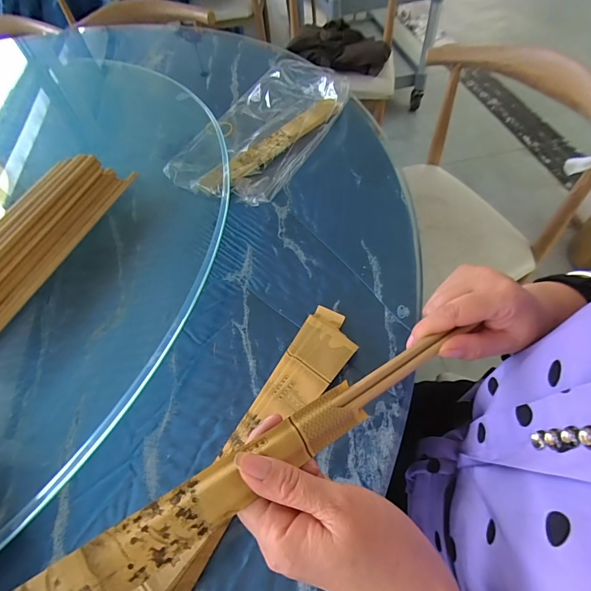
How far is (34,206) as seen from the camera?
0.399m

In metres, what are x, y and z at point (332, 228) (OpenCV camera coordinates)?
(0.045, -0.081, 0.424)

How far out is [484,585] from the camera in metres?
0.236

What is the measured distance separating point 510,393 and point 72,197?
0.496 meters

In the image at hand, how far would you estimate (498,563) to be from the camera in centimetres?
22.0

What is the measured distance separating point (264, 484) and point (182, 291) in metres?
0.255

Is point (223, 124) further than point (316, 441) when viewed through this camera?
Yes

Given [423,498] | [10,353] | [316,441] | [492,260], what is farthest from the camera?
[492,260]

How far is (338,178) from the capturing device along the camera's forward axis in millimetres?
482

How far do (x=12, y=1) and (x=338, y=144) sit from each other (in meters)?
2.096

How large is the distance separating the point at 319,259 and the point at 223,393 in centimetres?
17.8

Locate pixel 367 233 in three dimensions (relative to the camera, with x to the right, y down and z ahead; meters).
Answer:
(0.084, -0.074, 0.414)

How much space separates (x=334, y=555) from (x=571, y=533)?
11.7 cm

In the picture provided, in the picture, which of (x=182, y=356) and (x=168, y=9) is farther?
(x=168, y=9)

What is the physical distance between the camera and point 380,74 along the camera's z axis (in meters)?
1.214

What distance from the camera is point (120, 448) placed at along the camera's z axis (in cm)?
30.8

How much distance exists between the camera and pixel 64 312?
1.142 ft

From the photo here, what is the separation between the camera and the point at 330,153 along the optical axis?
20.89 inches

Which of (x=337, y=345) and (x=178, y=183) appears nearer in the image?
(x=337, y=345)

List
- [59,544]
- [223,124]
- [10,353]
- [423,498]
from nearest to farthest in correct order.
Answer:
[59,544] < [10,353] < [423,498] < [223,124]

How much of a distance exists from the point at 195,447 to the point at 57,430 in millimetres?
126

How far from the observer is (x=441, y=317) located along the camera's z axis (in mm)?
258

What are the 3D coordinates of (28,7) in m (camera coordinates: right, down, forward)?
(-1.252, -1.353, 1.645)
